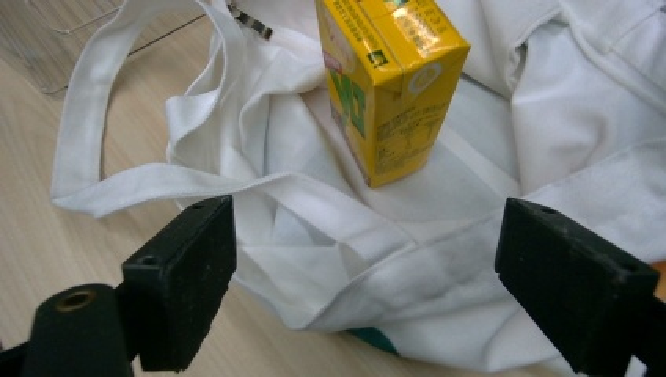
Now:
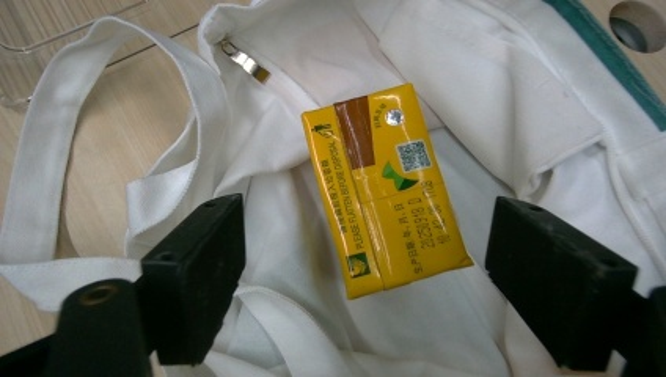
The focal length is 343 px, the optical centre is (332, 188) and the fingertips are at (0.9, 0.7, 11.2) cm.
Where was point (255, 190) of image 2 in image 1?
[275, 112]
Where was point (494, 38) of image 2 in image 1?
out of view
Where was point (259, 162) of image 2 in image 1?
[277, 84]
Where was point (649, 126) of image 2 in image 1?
out of view
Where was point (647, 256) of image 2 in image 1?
[627, 92]
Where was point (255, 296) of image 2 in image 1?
[289, 188]
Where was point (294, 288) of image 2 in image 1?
[323, 178]
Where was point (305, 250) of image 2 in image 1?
[327, 151]
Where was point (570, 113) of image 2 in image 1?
out of view
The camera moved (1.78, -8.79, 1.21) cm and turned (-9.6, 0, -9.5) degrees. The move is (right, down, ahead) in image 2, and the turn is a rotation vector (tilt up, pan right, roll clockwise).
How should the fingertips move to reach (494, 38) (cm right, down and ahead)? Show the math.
Same point in image 1: out of view, so can't triangulate
Depth by eye: about 20.3 cm
Right of the camera = (x - centre x) * depth / focal length = (494 - 332) * 20.3 / 343 = 9.6 cm
Down from the camera = (y - centre y) * depth / focal length = (38 - 188) * 20.3 / 343 = -8.9 cm
Offset = (right, down, depth) - fingertips = (9.6, -8.9, 20.3) - (0.9, 0.7, 11.2) = (8.7, -9.6, 9.1) cm
Between the fingers? no
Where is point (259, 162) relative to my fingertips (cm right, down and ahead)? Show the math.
Same point in image 1: (277, 84)
Lens distortion: small
With the camera's turn undone = (277, 84) rotated by (9.6, 0, 9.5) degrees = (297, 9)
Parallax in y = 9 - 162 = -153 px
Pixels from centre = 9 - 188 = -179 px
Depth = (focal length * move down - pixels from centre * move ahead) / parallax = (343 * (-8.79) - (-179) * 1.21) / (-153) = (-3014.97 - (-216.59)) / (-153) = -2798.38 / (-153) = 18.3 cm
Right of the camera = (x - centre x) * depth / focal length = (259 - 332) * 18.3 / 343 = -3.9 cm
Down from the camera = (y - centre y) * depth / focal length = (162 - 188) * 18.3 / 343 = -1.4 cm
Offset = (right, down, depth) - fingertips = (-3.9, -1.4, 18.3) - (0.9, 0.7, 11.2) = (-4.8, -2.1, 7.1) cm
Between the fingers? no
